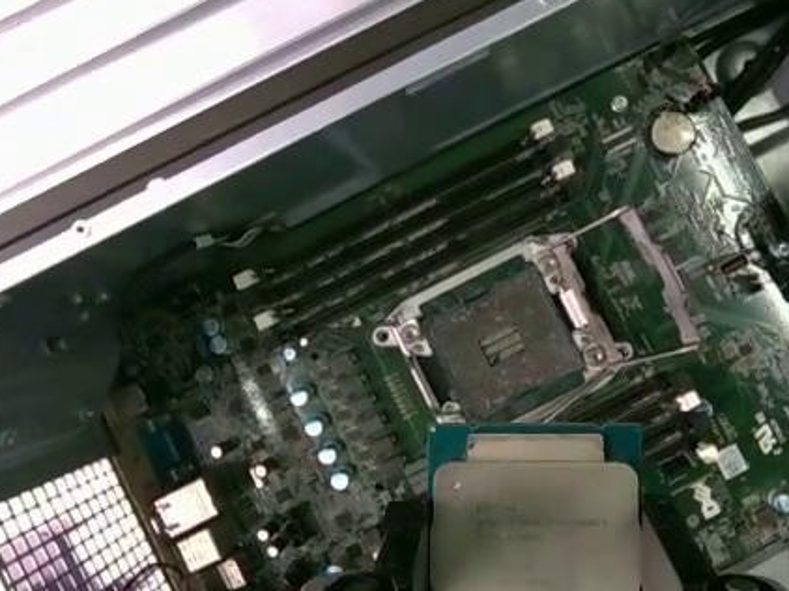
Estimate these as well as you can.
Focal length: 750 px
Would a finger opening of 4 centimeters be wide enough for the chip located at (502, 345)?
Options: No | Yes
No
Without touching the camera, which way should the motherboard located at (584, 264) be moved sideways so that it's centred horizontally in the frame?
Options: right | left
left
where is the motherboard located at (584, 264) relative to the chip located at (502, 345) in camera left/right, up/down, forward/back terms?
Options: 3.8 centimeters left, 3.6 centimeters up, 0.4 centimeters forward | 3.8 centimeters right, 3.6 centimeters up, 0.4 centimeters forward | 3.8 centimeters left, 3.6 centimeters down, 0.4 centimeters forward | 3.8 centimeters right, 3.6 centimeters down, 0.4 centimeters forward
3.8 centimeters right, 3.6 centimeters up, 0.4 centimeters forward
